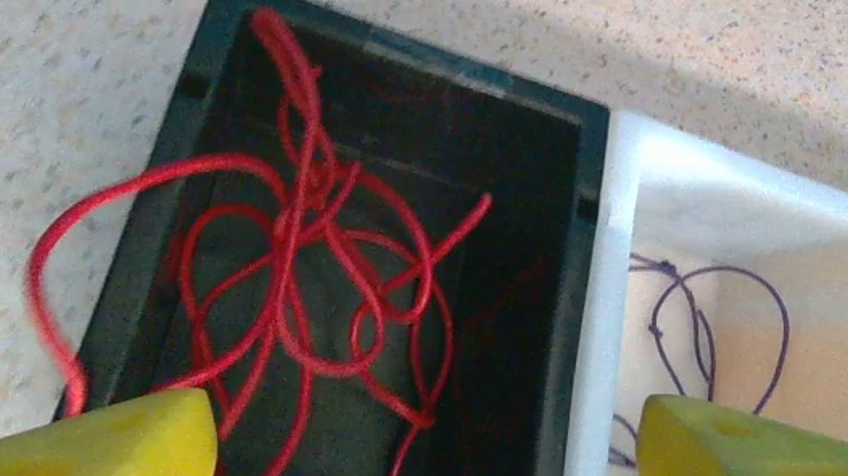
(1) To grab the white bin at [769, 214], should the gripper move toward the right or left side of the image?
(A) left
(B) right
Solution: (B) right
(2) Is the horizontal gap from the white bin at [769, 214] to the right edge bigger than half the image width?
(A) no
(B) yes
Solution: (A) no
